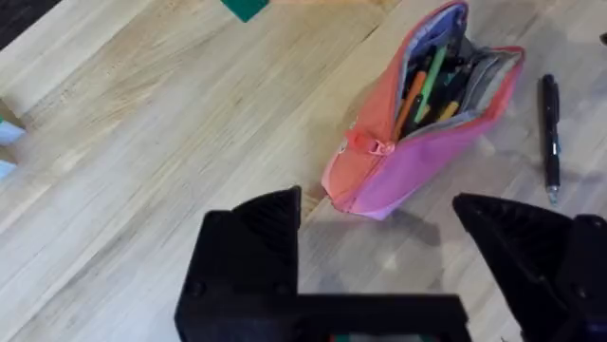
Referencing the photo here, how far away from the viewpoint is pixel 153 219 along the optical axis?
366mm

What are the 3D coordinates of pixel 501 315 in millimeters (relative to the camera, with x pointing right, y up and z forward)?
(197, -138, 338)

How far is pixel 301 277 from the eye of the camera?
34.9 centimetres

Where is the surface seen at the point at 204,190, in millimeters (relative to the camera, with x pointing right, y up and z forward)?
(-104, -17, 372)

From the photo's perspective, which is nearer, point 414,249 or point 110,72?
point 414,249

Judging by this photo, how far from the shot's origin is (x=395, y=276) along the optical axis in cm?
34.8

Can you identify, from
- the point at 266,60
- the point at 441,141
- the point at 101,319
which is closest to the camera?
the point at 441,141

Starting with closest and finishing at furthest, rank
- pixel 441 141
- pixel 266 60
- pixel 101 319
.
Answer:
pixel 441 141 → pixel 101 319 → pixel 266 60

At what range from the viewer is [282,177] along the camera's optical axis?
374 millimetres

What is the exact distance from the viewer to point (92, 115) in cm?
39.6

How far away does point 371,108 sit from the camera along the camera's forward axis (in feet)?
0.998

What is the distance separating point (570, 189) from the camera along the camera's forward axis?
0.366 m

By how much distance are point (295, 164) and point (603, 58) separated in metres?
0.378

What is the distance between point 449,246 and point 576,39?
0.964 feet

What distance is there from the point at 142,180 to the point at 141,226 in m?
0.049

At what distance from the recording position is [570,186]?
36.7 cm

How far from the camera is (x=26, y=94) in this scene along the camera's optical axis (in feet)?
1.326

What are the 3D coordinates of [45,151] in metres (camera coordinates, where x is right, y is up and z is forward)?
(-0.286, 0.026, 0.387)

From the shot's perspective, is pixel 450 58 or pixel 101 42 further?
pixel 101 42

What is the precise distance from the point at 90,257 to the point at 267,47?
0.990 feet

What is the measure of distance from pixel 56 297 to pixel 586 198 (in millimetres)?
558

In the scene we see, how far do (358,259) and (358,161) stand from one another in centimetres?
10.9

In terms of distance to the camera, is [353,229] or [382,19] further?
[382,19]
